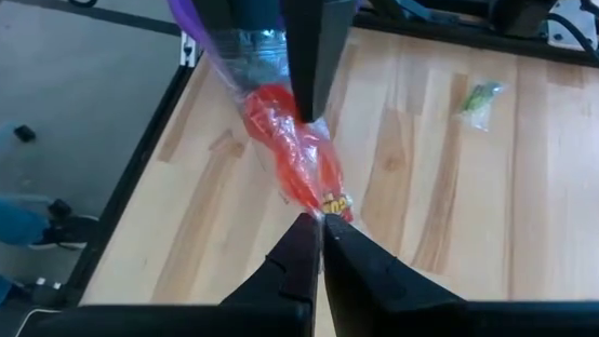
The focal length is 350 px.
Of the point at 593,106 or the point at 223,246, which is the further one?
the point at 593,106

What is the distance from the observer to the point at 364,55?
0.429 meters

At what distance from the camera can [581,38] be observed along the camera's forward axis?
0.385 metres

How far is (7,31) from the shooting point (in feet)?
5.342

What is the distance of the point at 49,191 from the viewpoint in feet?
4.093

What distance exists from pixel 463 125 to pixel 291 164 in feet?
1.090

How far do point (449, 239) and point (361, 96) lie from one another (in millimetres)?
179

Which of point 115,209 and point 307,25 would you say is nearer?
point 307,25

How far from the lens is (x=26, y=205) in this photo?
114.8 cm

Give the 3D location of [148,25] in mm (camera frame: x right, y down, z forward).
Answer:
(-696, -661, 1613)

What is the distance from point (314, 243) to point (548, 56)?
45.9 centimetres

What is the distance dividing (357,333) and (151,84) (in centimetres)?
156.6

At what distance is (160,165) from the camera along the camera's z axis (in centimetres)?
37.3

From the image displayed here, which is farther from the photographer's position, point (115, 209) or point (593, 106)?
point (593, 106)

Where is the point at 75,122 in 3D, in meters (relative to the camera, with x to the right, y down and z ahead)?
(-0.894, -0.184, 1.380)

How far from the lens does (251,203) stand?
35.2 centimetres

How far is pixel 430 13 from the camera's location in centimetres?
42.2

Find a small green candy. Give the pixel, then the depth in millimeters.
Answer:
[478, 95], 388 millimeters
